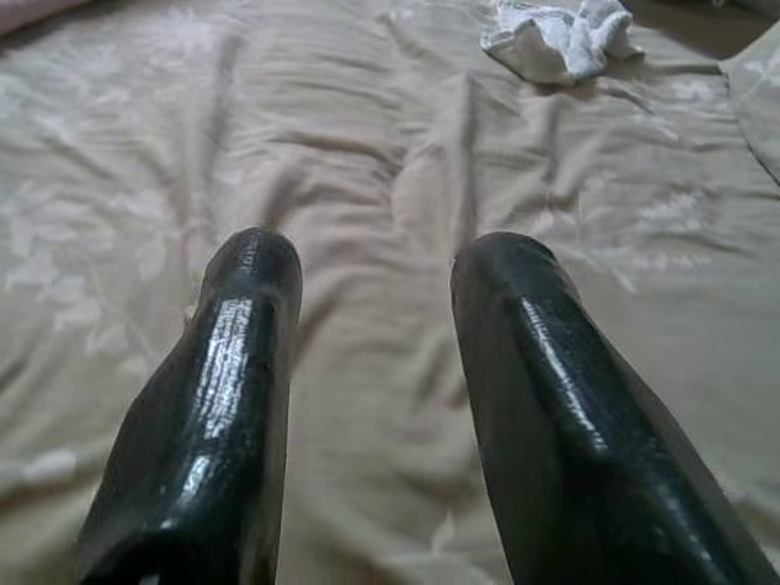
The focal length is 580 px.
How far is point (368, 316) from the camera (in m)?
0.353
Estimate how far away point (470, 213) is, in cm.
42.8
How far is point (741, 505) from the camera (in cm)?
28.9
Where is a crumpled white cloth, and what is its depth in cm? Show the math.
Pixel: (555, 35)
Edge pixels: (480, 47), (627, 35)
Apparent size = sqrt((627 - 480)^2 + (47 - 35)^2) = 147 px
Actual size: about 16.1 cm
Distance = focal length * actual size / apparent size = 580 * 16.1 / 147 = 63.5 cm
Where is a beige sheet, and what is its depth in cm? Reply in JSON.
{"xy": [345, 118], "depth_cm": 50.0}
